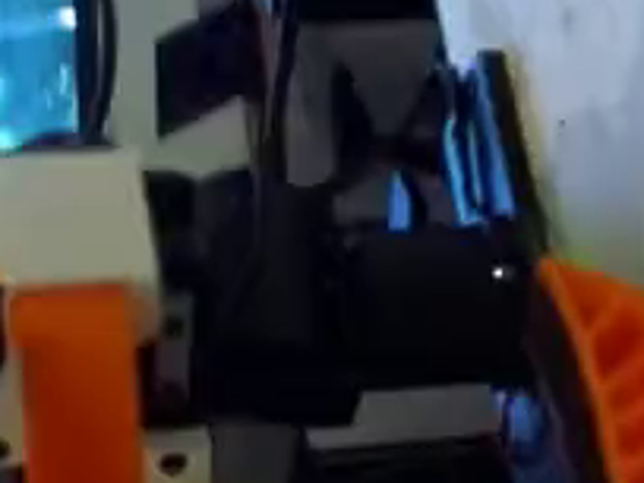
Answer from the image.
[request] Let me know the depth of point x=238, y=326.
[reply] 0.363 m
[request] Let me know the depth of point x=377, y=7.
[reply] 1.754 m
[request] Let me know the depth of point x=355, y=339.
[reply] 0.395 m
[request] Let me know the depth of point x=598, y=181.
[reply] 0.364 m
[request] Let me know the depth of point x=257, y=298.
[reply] 0.371 m
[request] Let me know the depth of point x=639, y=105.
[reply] 0.332 m
